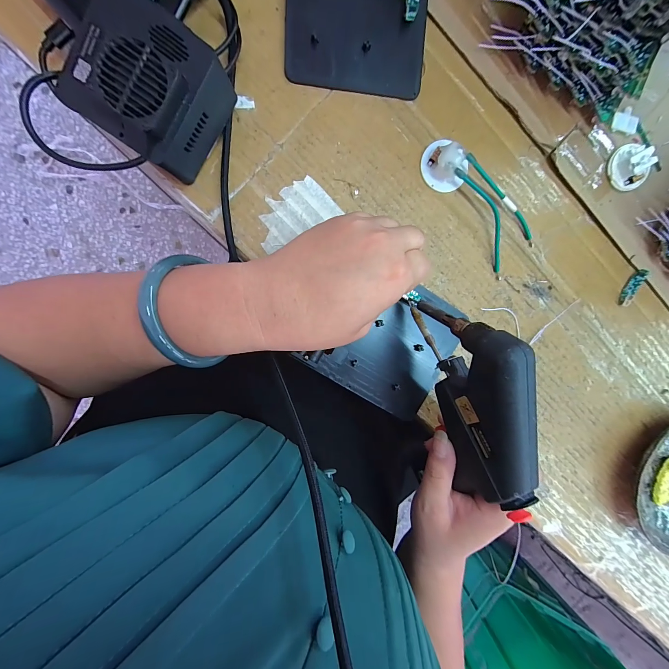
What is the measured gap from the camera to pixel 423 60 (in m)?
0.236

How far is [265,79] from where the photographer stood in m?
0.224

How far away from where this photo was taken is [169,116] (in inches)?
6.72

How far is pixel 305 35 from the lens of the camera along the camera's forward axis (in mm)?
221

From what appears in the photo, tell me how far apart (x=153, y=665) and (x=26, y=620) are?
0.147ft

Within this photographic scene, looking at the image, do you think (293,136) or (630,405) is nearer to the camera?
(293,136)

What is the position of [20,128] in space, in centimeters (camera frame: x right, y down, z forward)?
(-89.7, -58.7, 81.4)

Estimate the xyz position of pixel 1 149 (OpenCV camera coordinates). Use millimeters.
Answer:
(-944, -524, 807)

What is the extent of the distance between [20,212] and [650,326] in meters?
1.407

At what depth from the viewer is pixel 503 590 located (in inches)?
30.47

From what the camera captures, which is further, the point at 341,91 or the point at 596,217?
the point at 596,217

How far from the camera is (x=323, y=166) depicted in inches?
9.32

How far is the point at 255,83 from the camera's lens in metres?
0.224

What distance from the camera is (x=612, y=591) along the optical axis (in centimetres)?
30.8

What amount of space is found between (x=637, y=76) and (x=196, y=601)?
0.430 metres

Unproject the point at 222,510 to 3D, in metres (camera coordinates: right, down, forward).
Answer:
(-0.055, 0.087, 0.140)

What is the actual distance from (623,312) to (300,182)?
34.0cm

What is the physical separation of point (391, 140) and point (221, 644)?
0.332 m

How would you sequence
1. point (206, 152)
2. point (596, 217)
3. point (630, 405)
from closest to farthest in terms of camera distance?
point (206, 152), point (596, 217), point (630, 405)

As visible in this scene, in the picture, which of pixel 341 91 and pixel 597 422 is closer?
pixel 341 91

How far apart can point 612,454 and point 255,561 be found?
0.366m

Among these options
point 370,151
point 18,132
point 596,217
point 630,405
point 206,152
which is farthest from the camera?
point 18,132

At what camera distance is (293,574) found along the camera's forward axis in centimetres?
15.0
